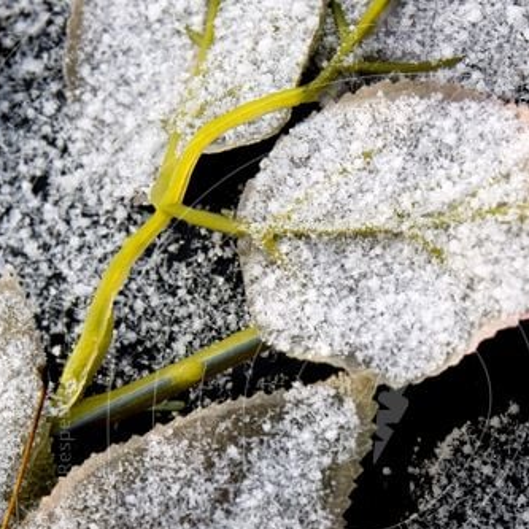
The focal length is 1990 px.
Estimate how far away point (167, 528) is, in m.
0.185
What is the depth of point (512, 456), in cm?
19.2
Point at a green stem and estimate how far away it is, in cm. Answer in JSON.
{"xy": [166, 382], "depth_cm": 19.3}
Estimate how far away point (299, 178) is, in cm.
19.0
